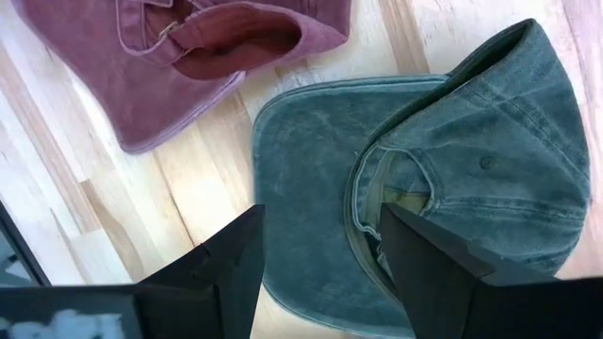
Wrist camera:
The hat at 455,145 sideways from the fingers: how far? 0.093 m to the right.
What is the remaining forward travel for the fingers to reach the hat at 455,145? 0.101 m.
